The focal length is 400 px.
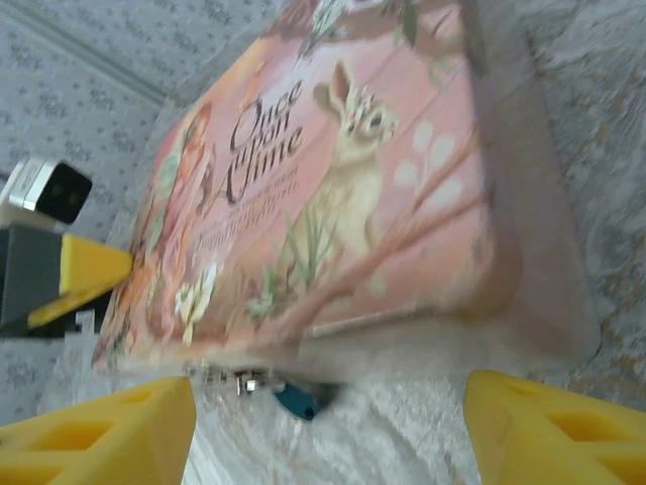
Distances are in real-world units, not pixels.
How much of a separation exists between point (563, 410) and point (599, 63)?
156mm

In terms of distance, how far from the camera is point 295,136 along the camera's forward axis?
0.147 m

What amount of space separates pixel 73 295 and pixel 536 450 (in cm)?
24.2

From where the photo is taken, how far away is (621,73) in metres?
0.154

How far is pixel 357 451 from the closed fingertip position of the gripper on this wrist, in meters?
0.105

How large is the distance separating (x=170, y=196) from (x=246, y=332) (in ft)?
0.477

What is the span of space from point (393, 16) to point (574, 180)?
0.306ft

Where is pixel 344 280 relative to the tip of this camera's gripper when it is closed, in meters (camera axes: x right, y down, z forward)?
(0.004, -0.026, 0.007)

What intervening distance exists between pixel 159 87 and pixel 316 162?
0.826 meters

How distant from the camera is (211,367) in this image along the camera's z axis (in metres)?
0.166

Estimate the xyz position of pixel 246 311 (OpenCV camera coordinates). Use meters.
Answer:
(-0.026, 0.023, 0.130)

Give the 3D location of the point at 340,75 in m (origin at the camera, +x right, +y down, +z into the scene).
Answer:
(0.006, -0.059, 0.139)

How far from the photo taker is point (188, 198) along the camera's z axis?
21.4 centimetres

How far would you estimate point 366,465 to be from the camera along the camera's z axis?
0.568 feet

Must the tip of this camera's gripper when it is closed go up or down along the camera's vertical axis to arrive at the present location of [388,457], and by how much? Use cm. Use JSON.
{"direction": "down", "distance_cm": 5.6}

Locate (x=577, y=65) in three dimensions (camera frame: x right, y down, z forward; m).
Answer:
(0.110, -0.077, 0.169)

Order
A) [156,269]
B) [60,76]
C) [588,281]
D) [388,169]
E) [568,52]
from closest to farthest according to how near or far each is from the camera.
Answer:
1. [388,169]
2. [588,281]
3. [568,52]
4. [156,269]
5. [60,76]

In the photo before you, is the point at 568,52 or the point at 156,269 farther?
the point at 156,269

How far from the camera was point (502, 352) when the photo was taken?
111mm

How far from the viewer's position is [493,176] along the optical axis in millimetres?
84

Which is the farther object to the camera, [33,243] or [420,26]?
[33,243]

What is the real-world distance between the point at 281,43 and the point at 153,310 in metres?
0.145

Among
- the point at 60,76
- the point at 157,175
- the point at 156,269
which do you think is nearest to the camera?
the point at 156,269

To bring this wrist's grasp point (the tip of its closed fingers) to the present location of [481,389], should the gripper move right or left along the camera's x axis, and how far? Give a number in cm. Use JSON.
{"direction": "right", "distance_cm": 3.3}

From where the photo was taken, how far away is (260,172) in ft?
0.520

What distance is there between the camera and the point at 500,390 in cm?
7.8

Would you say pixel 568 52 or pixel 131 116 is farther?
pixel 131 116
